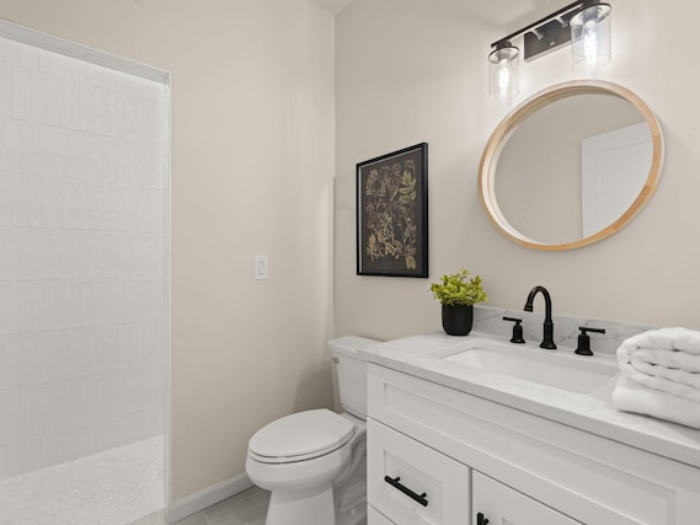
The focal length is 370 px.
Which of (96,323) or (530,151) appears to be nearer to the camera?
(530,151)

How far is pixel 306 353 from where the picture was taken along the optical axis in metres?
2.13

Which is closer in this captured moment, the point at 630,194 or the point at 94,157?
the point at 630,194

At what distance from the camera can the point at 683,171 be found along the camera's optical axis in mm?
996

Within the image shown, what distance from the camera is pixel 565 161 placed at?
1.25 meters

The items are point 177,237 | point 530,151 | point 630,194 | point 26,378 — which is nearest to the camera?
point 630,194

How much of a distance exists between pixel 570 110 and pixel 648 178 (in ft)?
1.14

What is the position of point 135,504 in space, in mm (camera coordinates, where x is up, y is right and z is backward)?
(-1148, -1013, -1770)

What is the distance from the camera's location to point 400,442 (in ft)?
3.60

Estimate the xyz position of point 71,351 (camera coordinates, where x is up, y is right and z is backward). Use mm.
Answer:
(-504, -1581, -2130)

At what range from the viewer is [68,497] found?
1.82 m

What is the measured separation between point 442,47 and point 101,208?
2.07 m

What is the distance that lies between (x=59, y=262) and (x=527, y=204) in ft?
7.84

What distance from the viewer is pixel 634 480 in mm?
649

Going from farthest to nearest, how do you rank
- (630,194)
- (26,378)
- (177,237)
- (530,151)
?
(26,378), (177,237), (530,151), (630,194)

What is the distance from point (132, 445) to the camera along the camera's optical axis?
7.63 feet

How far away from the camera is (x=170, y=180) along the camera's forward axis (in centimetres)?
165

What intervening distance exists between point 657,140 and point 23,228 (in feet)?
9.08

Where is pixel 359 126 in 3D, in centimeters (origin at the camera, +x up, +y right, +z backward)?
(75, 6, -205)

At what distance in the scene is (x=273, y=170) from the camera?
1.97m

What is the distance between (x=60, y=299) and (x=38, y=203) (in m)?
0.54

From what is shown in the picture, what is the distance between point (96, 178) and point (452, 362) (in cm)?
225

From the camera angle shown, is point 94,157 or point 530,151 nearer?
point 530,151
